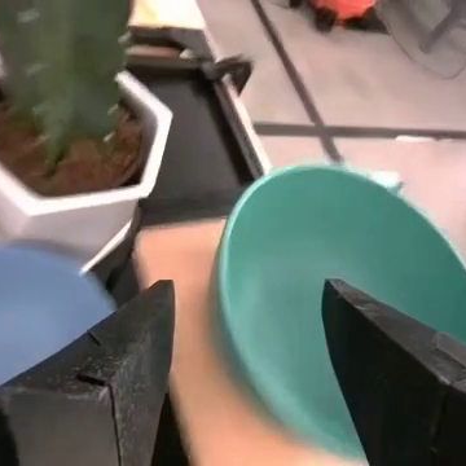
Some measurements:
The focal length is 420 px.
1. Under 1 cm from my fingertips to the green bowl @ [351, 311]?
no
